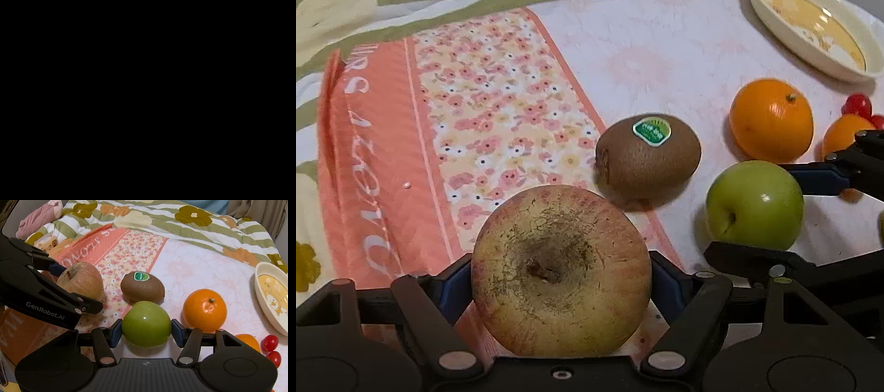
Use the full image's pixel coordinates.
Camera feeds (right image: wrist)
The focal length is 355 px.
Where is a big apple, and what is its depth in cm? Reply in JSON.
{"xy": [562, 272], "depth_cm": 11.5}
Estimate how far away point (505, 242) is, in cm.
12.0
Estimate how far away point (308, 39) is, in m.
0.53
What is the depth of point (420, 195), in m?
0.20
